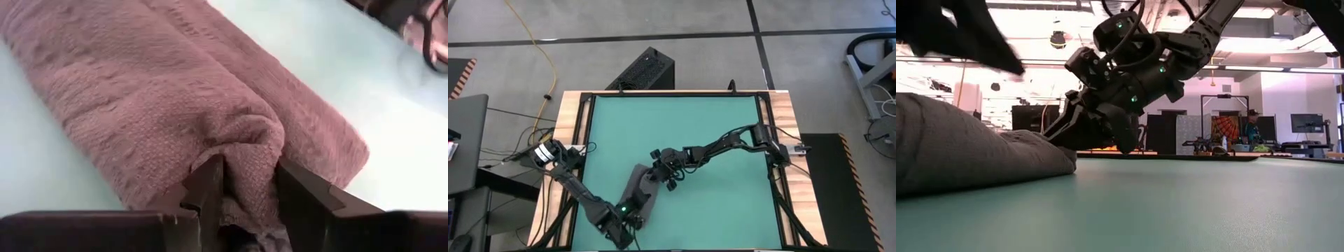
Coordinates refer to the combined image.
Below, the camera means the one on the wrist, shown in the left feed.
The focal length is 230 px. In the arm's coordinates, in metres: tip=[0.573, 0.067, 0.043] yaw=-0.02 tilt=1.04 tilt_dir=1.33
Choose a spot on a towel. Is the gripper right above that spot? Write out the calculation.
Towel: at (244, 151)
Going straight down, the gripper lands at: (246, 164)
Error right in the image ≈ -0.007 m
Error up in the image ≈ 0.000 m
Image right, in the arm's axes = (cos(yaw), sin(yaw)) = (cos(-0.02), sin(-0.02)) = (1.000, -0.020)
Image up, in the arm's axes = (-sin(yaw), cos(yaw)) = (0.020, 1.000)
Move = error right × image right + error up × image up = -0.007 × (1.000, -0.020) + 0.000 × (0.020, 1.000) = (-0.007, 0.000) m
New position = tip + move = (0.573, 0.067) + (-0.007, 0.000) = (0.566, 0.067) m
Length of the move = √((-0.007)² + 0.000²) = 0.007 m
Lined up (within 0.02 m)? 0.007 < 0.02, so yes
